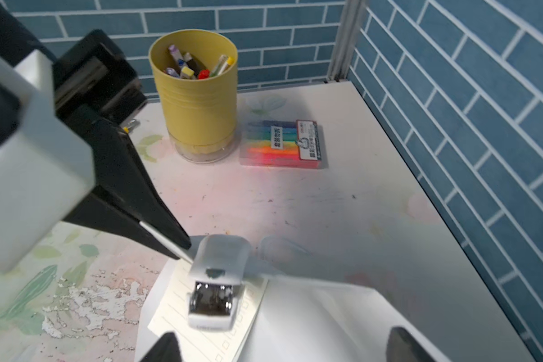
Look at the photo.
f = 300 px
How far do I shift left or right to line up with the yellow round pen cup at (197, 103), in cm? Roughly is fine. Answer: left 11
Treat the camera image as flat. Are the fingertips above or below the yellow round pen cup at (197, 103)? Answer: below
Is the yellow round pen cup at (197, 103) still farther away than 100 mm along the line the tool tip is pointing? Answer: yep
